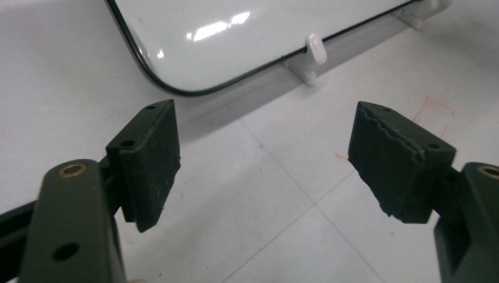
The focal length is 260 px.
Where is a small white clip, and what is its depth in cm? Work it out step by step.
Position in the image: (304, 64)
Edges: (298, 76), (323, 44)
Size in the image = √((323 - 298)² + (76 - 44)²) = 41 px
Real size ≈ 3.2 cm
Distance from the camera = focal length · real size / size in the image = 260 · 3.2 / 41 = 20.3 cm
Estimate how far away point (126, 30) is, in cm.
12.9
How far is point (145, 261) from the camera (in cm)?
12.6
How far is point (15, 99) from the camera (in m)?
0.168
